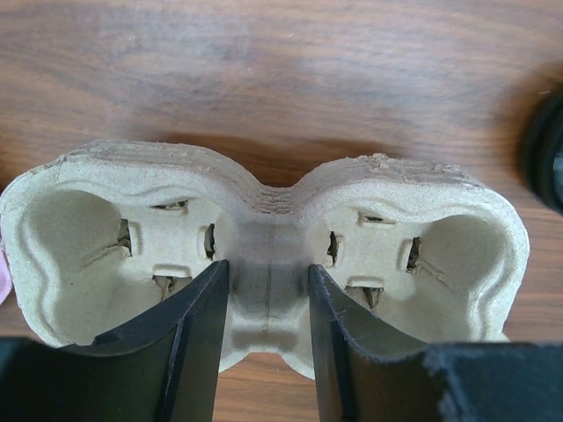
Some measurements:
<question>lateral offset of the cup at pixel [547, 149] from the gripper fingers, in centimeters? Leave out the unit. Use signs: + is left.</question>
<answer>-14.6</answer>
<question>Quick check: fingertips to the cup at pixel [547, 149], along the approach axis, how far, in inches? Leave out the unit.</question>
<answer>2.5</answer>
